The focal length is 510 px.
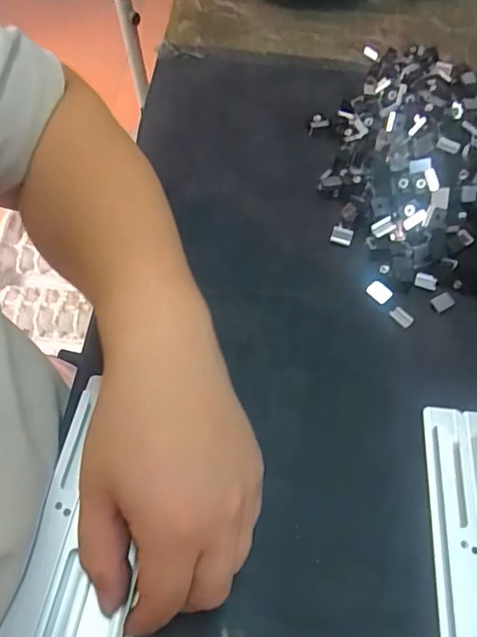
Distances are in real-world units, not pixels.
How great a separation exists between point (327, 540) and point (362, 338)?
0.147m

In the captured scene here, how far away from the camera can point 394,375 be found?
354 mm

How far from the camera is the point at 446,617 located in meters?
0.255

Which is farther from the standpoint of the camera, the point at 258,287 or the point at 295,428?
the point at 258,287

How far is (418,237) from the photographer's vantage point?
39.8cm

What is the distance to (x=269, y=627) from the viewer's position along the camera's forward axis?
0.262 metres

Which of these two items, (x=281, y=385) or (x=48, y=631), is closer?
(x=48, y=631)

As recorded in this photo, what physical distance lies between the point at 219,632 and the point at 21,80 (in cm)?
33.6

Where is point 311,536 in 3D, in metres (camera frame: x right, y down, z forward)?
(0.044, 0.131, 0.289)

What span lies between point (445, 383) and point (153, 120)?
35.1cm

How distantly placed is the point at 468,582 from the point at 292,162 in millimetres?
361

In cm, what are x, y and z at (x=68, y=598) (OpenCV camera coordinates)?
(-9.3, 15.3, 26.2)

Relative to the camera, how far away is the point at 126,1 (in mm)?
1239

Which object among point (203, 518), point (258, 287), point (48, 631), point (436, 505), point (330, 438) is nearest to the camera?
point (203, 518)

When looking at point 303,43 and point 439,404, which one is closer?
point 439,404

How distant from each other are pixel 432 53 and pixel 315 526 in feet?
1.636

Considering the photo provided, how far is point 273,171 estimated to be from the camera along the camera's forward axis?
466 millimetres

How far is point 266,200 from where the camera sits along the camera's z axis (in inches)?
17.77

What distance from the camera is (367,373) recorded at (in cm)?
35.4

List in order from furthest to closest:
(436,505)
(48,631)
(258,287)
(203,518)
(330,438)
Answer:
(258,287), (330,438), (436,505), (48,631), (203,518)

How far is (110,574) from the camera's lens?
0.234m

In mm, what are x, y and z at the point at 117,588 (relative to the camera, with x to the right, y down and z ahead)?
(-60, 133, 238)

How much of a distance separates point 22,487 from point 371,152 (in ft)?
1.228
